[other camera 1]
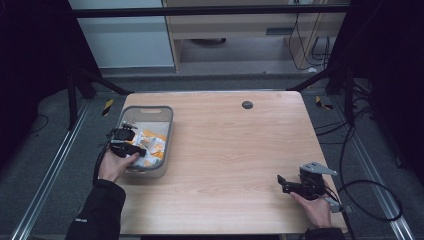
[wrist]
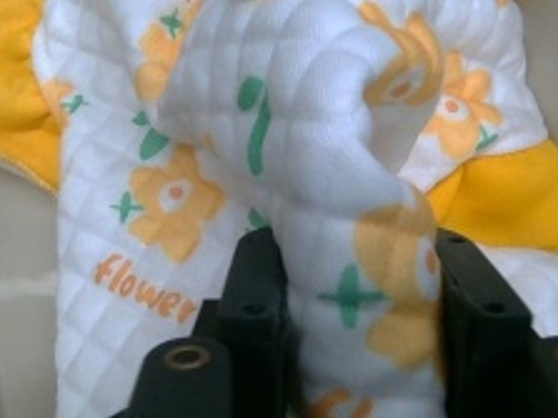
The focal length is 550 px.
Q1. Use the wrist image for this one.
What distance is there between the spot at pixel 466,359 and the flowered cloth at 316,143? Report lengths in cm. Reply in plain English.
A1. Around 3.7 cm, point to point.

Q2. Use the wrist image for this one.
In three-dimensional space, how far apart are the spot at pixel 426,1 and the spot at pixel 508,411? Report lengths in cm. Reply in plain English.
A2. They're about 7.2 cm apart.

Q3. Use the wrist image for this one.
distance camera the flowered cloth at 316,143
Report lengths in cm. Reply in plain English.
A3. Around 7.8 cm.

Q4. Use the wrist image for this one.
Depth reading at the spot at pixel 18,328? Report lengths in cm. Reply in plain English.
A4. Around 16.1 cm.

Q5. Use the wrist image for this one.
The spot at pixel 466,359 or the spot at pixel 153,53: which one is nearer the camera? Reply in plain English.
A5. Looks like the spot at pixel 466,359.

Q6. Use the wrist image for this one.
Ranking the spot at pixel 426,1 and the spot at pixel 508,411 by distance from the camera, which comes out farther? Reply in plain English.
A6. Probably the spot at pixel 426,1.

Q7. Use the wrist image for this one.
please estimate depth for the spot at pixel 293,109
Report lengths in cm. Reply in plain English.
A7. Around 8.1 cm.

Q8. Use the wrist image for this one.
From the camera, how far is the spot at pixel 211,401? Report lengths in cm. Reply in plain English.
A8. It's 6.2 cm away.

